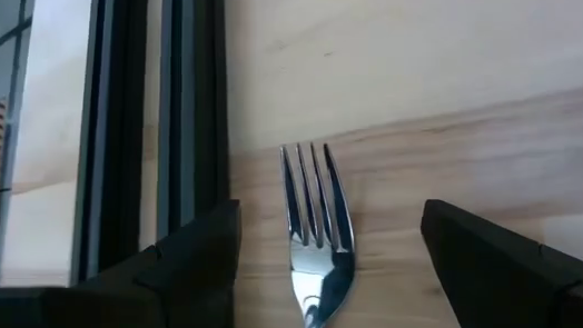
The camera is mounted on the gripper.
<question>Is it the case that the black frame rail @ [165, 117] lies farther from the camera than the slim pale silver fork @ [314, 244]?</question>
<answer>Yep.</answer>
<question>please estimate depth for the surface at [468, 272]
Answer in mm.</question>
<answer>Depth: 83mm.</answer>
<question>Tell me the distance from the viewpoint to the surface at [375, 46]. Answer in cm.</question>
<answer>Looks like 13cm.</answer>
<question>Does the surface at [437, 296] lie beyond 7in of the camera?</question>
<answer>Nope.</answer>
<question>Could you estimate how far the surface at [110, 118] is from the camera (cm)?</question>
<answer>About 17cm from the camera.</answer>
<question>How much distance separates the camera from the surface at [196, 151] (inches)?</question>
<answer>Close to 5in.</answer>
